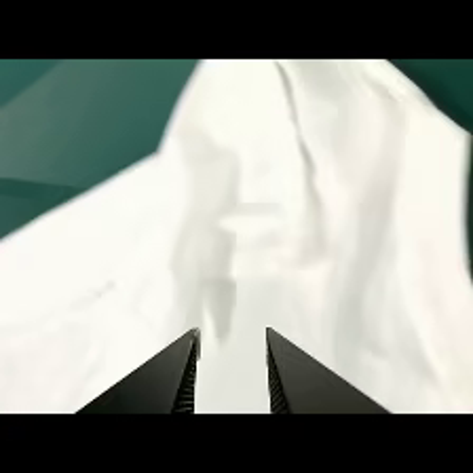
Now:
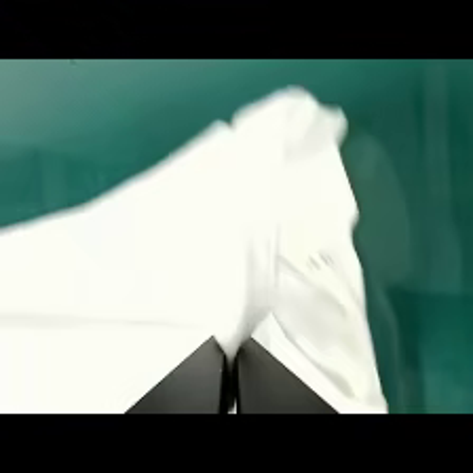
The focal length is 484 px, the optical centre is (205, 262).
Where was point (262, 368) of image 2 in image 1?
on the gripper
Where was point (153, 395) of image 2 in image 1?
on the gripper
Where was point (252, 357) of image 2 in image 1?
on the gripper
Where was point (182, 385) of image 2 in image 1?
on the gripper
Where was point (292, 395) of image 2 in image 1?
on the gripper
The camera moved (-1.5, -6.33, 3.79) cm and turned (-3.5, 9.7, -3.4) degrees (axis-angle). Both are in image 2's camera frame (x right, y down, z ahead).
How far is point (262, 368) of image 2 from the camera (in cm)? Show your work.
Same point in image 1: it moves with the camera, so can't triangulate
Estimated depth ≈ 15.4 cm
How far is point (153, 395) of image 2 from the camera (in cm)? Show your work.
Same point in image 1: it moves with the camera, so can't triangulate
Estimated depth ≈ 13.4 cm
